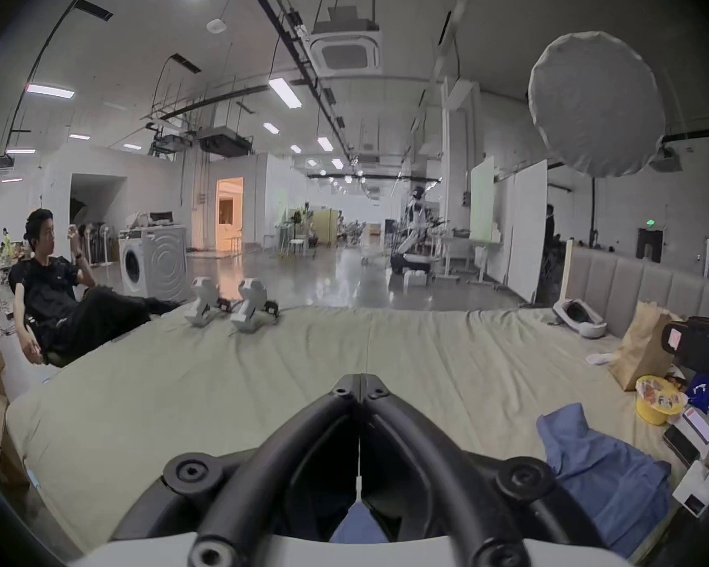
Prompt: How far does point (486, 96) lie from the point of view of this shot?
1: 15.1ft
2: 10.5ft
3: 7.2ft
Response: 1: 15.1ft

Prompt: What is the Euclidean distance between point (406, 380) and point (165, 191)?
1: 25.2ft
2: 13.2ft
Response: 1: 25.2ft

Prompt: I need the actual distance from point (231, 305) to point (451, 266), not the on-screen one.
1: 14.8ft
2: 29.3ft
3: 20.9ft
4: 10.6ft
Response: 1: 14.8ft

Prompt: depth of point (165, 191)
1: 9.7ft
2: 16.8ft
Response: 2: 16.8ft

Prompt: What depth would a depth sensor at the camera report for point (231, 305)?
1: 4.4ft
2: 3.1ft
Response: 2: 3.1ft

